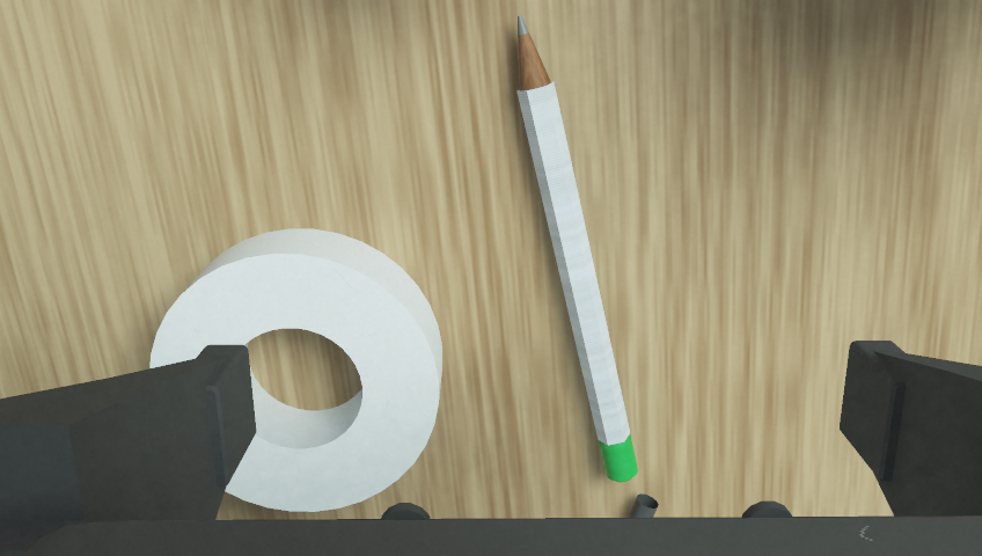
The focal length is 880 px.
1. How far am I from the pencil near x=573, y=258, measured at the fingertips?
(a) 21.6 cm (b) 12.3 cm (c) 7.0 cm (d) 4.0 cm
c
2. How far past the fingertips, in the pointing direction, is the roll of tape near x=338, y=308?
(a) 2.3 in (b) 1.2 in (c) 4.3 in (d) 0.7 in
a
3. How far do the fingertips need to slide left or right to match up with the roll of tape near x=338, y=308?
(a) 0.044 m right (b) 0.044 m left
b
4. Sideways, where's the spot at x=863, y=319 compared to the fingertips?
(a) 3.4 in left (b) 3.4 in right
b
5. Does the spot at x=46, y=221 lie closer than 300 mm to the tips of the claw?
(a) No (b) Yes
b
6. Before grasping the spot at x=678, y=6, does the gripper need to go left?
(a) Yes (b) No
b
